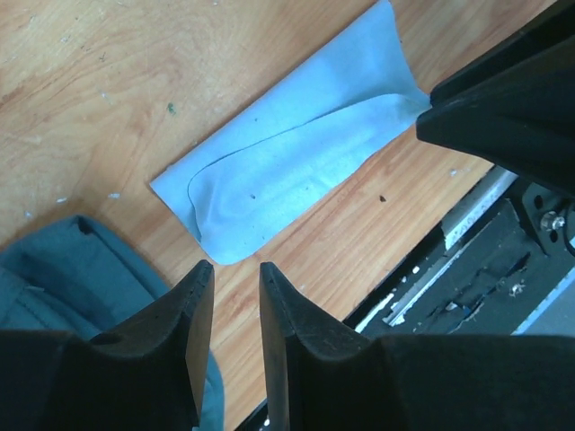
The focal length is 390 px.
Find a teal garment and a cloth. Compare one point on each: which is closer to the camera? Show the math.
Teal garment: pixel (66, 282), depth ≈ 16.3 cm
Cloth: pixel (297, 143), depth ≈ 18.4 cm
Depths: 16.3 < 18.4
Answer: teal garment
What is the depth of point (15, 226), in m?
0.16
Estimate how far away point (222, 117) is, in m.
0.17
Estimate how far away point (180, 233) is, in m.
0.18
